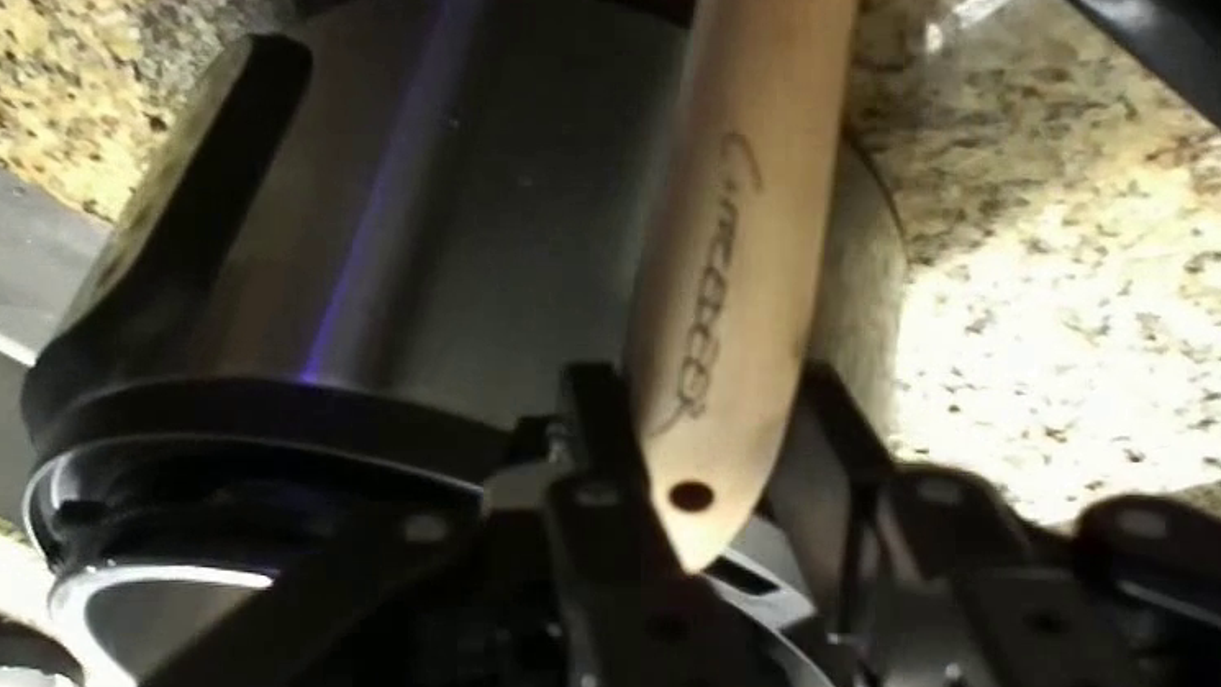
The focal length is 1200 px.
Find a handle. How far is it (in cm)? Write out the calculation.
Position in the image: (726, 271)
Edge pixels: (675, 136), (835, 163)
Size in the image = √((835 − 675)² + (163 − 136)²) = 162 px
True size ≈ 2.0 cm
Distance from the camera = focal length × true size / size in the image = 1200 × 2.0 / 162 = 14.8 cm
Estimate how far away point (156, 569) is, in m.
0.271
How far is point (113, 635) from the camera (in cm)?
34.7
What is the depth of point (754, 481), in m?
0.159
